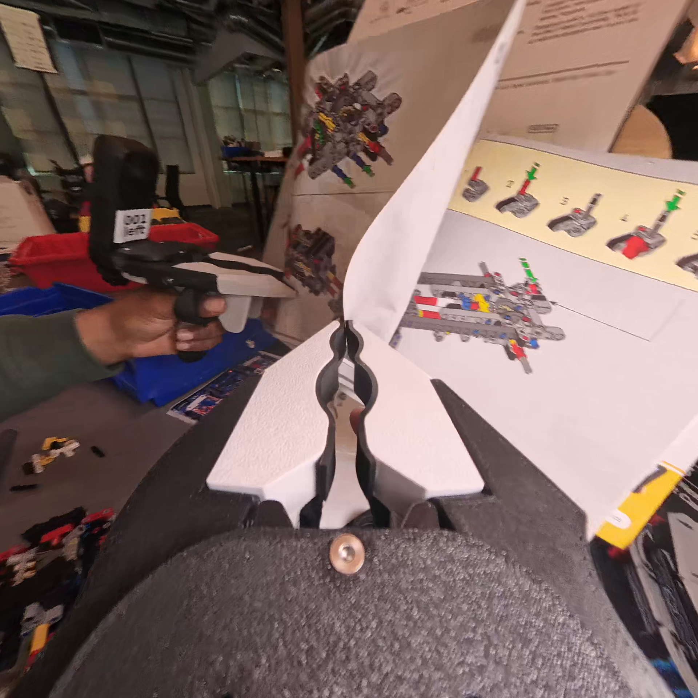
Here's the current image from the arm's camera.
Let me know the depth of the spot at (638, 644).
19.5 cm
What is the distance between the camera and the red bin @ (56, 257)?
62.5 cm
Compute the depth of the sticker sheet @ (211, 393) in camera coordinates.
48.1 cm
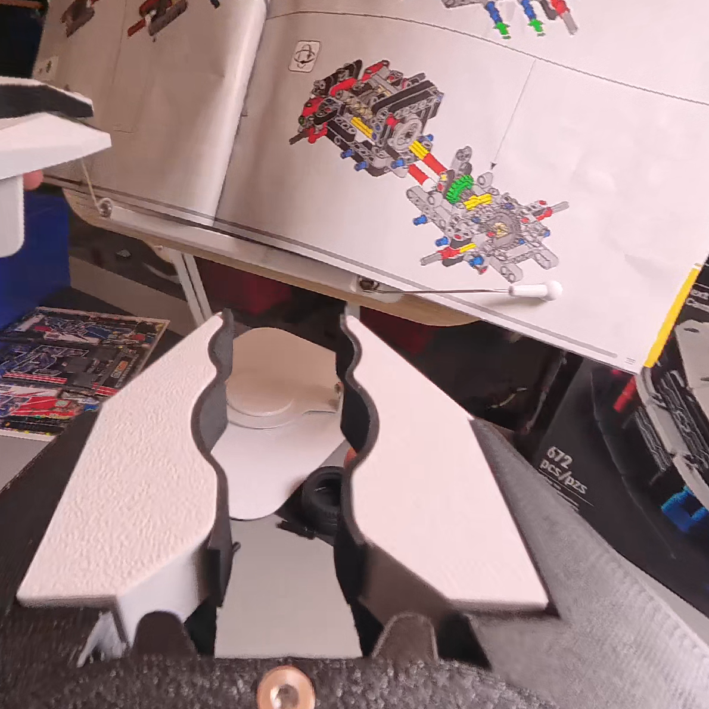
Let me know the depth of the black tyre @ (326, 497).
33.3 cm
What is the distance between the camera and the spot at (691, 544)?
31.4 cm
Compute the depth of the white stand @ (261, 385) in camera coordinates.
42.2 cm
